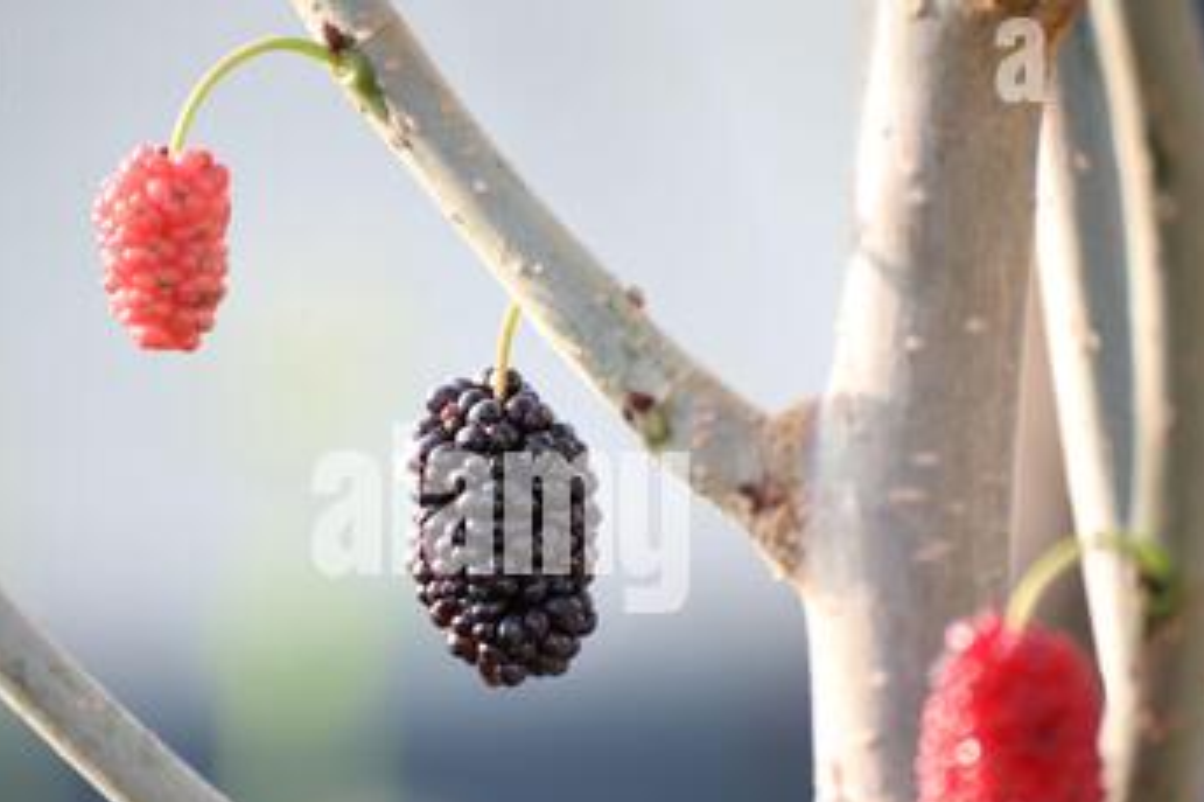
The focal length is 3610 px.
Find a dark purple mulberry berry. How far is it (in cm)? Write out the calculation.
Pixel: (502, 530)
Endpoints: (481, 376), (523, 681)
Size in pixels = sqrt((523 - 481)**2 + (681 - 376)**2) = 308 px
Physical size ~ 2.6 cm
Distance = focal length * physical size / size in pixels = 3610 * 2.6 / 308 = 30.5 cm
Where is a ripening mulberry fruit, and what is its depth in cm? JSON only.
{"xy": [1009, 772], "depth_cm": 23.5}
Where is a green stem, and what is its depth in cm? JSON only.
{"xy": [1072, 555], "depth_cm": 23.1}
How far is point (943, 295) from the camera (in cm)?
26.1
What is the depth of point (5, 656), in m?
0.27
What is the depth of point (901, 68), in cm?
26.3
